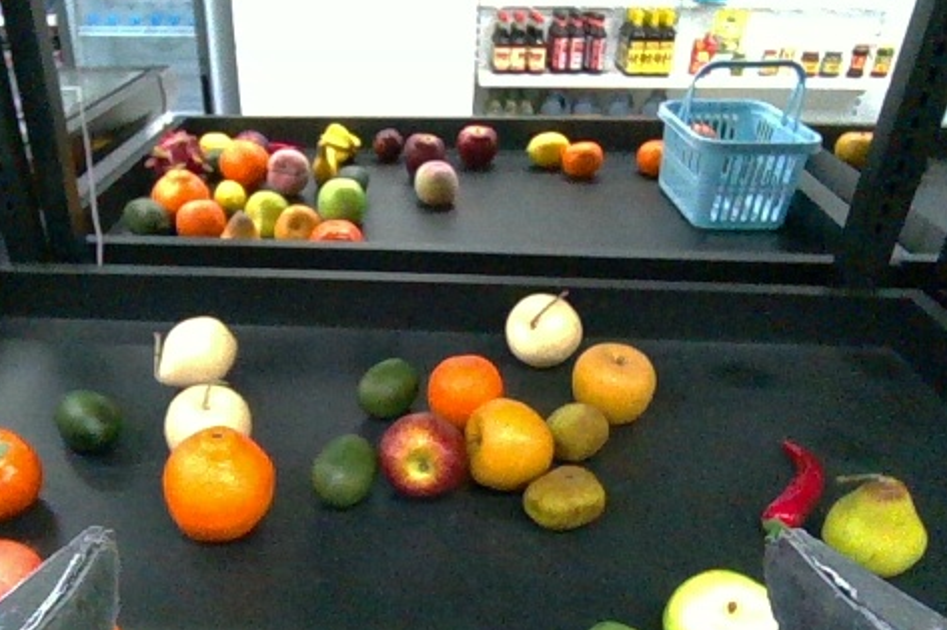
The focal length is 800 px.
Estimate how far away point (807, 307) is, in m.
0.976
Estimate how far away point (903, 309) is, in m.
0.957
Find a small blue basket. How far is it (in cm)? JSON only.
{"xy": [733, 181], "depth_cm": 128.7}
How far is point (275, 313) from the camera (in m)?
1.037
